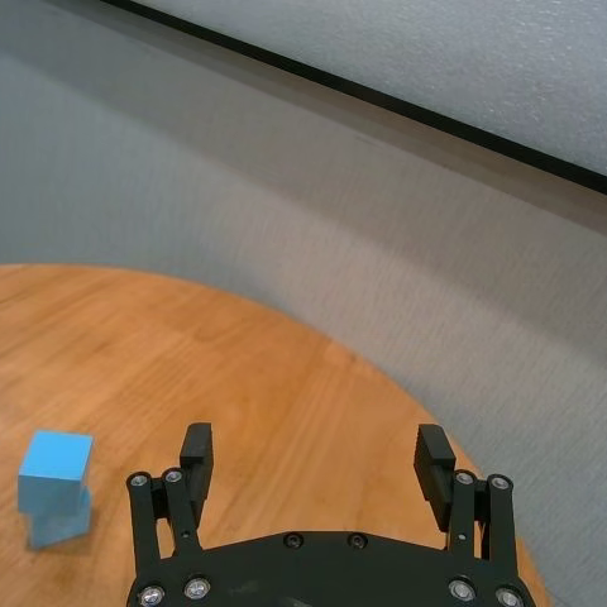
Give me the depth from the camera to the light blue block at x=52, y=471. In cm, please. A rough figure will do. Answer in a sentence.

The light blue block at x=52, y=471 sits 25 centimetres from the camera.

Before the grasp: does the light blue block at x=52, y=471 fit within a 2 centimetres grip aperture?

no

